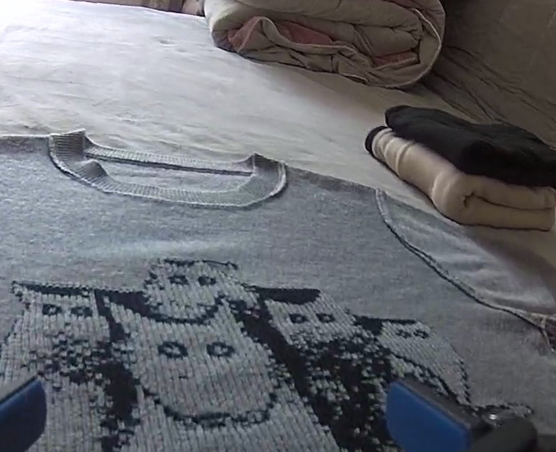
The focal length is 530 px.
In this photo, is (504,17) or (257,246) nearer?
(257,246)

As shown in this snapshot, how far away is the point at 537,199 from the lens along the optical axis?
21.02 inches

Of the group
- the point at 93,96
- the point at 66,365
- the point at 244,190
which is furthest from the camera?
the point at 93,96

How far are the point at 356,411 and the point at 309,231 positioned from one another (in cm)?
17.8

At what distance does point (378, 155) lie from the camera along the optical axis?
601 mm

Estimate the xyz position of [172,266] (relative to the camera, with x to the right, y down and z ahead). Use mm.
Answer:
(-58, 22, 288)

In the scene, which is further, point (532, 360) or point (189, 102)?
point (189, 102)

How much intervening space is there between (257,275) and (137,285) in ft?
0.241

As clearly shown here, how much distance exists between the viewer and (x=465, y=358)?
0.290m

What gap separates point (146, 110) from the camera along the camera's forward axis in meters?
0.543

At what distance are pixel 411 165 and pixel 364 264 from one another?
0.219 meters

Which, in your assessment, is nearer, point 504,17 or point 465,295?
point 465,295

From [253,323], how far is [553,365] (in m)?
0.208

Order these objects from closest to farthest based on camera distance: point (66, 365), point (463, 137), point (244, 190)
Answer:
point (66, 365) → point (244, 190) → point (463, 137)

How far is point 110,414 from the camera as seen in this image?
0.613ft

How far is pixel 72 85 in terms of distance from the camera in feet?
1.858

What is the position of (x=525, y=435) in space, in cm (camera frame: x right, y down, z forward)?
(4.6, 3.6, 8.2)

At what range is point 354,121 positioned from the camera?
0.737 metres

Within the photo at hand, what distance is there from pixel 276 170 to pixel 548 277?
27.1 cm

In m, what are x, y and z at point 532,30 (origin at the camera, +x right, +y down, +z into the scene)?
(0.553, -0.418, 0.988)

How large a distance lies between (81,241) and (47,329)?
0.082m

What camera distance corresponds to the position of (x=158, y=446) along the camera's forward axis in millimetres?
181

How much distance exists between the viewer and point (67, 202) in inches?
12.64
